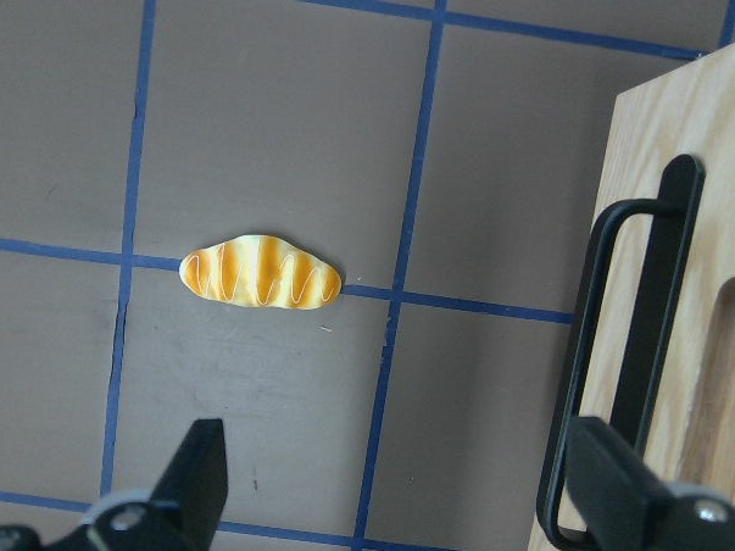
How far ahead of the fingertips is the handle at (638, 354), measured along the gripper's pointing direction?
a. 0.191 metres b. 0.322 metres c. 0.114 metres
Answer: c
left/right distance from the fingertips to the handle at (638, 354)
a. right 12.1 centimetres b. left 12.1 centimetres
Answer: a
